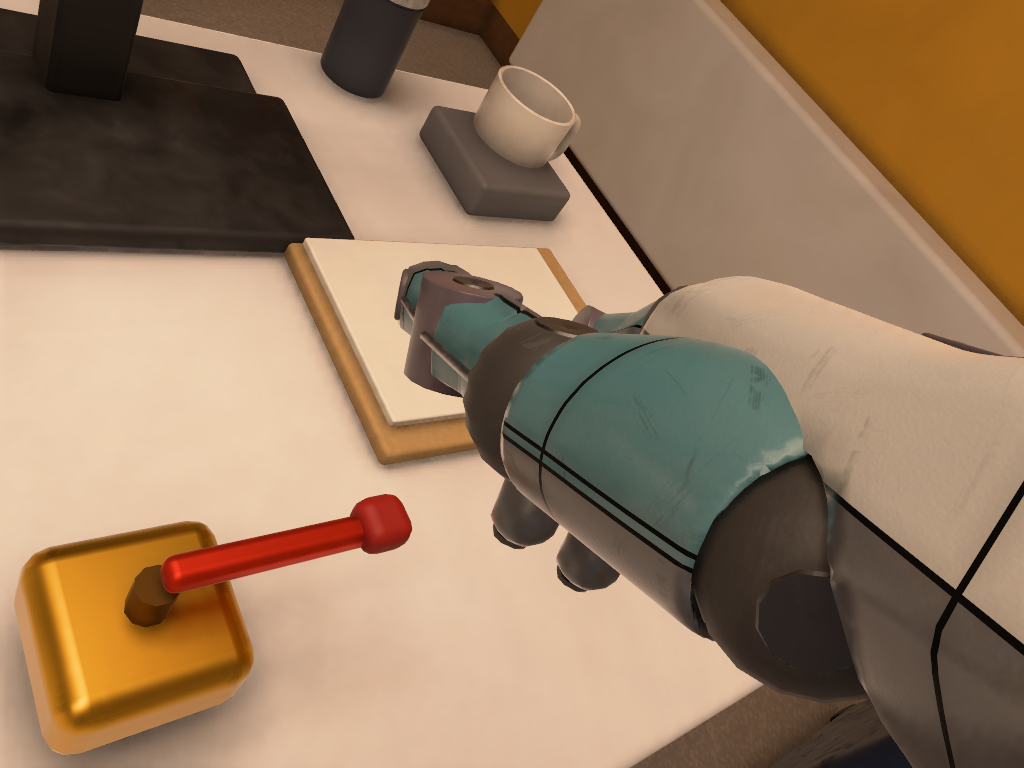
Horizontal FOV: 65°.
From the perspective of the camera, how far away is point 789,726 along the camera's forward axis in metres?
1.58

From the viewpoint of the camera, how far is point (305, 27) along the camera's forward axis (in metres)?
2.32

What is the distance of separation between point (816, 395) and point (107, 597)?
0.32 meters

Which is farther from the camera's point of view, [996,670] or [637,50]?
[637,50]

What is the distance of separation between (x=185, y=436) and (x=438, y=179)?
41.1cm

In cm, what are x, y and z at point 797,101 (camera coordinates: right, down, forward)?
(67.8, -67.0, 189.8)

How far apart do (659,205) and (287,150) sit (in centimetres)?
167.5

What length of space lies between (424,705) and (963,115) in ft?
6.12

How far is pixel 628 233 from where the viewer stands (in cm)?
249.9

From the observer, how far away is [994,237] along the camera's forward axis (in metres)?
1.75

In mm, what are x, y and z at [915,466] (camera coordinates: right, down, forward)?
(41, 8, 82)

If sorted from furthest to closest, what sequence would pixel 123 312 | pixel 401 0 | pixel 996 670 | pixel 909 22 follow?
pixel 909 22 → pixel 401 0 → pixel 123 312 → pixel 996 670

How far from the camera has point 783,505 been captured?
9.2cm

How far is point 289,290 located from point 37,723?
1.068 ft

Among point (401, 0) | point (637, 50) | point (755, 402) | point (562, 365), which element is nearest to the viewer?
point (755, 402)

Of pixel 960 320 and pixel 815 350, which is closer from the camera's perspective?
pixel 815 350

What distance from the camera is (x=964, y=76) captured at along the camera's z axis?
5.794 feet

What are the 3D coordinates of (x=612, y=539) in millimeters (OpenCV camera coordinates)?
(14, 21, 110)

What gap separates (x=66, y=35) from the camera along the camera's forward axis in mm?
532

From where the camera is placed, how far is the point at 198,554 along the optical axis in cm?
32.1

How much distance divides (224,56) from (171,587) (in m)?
0.55

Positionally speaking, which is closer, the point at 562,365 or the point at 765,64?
the point at 562,365

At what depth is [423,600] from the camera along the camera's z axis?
482mm
